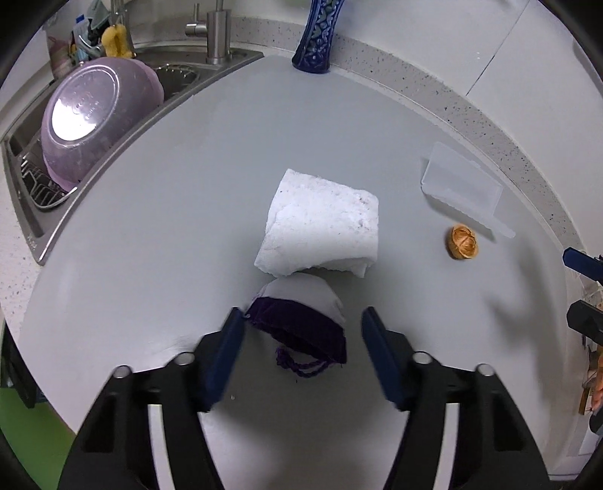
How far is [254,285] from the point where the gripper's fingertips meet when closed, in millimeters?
34

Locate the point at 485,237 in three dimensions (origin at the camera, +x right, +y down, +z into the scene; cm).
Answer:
(19.9, -2.0, 19.7)

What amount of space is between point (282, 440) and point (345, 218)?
0.449ft

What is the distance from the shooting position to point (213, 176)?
15.8 centimetres

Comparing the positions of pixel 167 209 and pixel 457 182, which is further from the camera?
pixel 457 182

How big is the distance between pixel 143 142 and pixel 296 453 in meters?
0.276

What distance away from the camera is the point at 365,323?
107mm

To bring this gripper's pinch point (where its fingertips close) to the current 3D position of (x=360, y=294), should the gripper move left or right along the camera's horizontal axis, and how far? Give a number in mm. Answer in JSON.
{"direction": "right", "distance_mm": 37}

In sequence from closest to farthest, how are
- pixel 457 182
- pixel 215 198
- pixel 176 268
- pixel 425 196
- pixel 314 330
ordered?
pixel 314 330
pixel 176 268
pixel 215 198
pixel 425 196
pixel 457 182

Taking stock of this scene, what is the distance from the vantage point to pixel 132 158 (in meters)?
0.152

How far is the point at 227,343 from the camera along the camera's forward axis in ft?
0.277

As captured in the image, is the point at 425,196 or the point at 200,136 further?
the point at 425,196

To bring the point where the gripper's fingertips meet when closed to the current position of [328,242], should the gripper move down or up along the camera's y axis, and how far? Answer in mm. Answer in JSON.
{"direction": "up", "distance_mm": 42}

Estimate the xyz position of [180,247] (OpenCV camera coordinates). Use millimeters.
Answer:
(-80, -5, 135)

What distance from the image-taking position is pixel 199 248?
0.449 feet

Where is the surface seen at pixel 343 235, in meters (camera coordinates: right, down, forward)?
(0.021, -0.011, 0.123)

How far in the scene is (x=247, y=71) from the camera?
23.1 cm

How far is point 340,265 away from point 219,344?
0.262ft

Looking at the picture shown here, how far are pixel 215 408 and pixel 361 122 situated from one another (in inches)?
11.18

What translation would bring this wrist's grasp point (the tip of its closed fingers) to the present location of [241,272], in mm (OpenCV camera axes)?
(-38, -24, 7)

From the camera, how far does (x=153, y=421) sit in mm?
90

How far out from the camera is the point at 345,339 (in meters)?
0.110

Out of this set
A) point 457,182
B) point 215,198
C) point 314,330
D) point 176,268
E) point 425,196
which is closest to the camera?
point 314,330

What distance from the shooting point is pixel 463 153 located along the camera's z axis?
253 mm

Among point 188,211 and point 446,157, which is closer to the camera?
point 188,211

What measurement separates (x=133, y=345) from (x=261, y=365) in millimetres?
82
